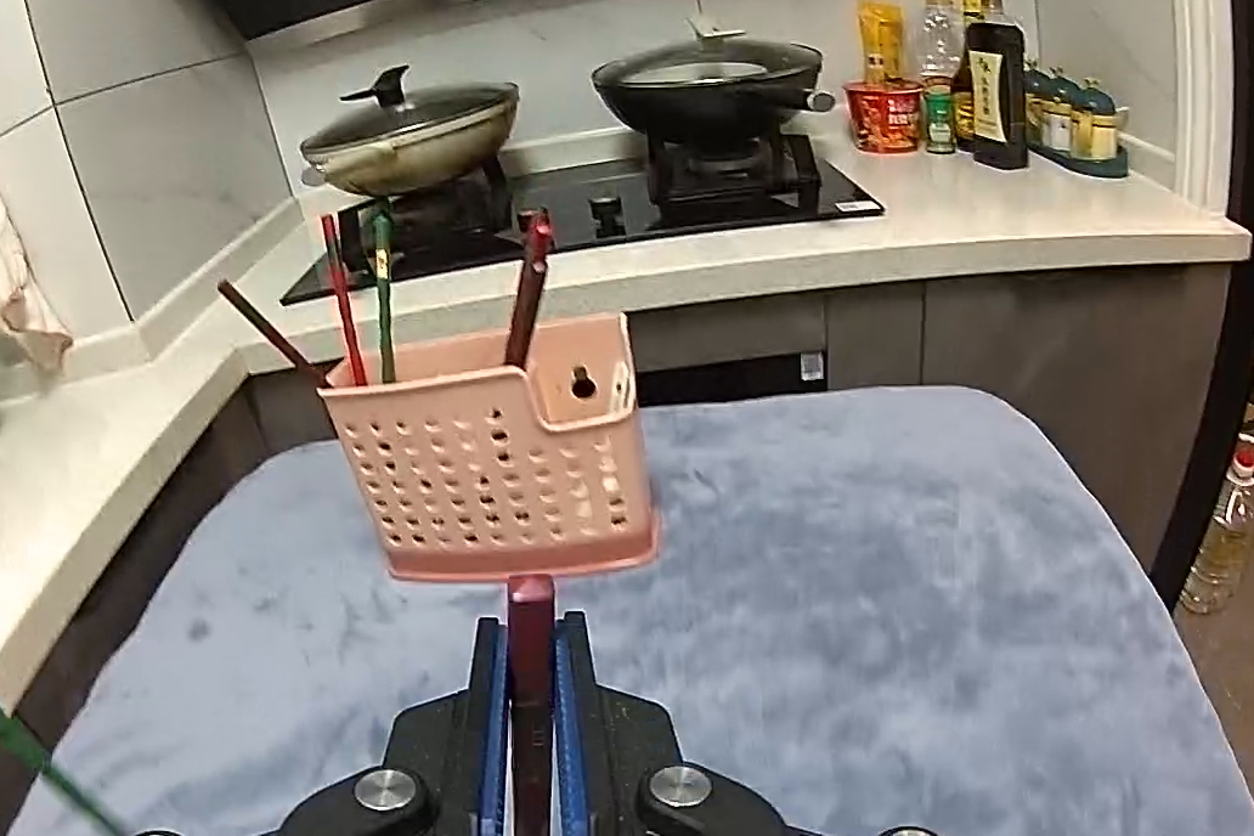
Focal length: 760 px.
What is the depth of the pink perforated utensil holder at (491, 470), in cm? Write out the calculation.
Real size ≈ 18.6 cm
Edge pixels: (357, 480), (641, 435)
Size in pixels = √((641 - 357)² + (480 - 435)²) = 288 px
Distance = focal length · real size / size in pixels = 760 · 18.6 / 288 = 49.1 cm
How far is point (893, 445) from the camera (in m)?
0.518
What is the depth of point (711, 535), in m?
0.480
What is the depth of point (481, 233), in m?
0.993
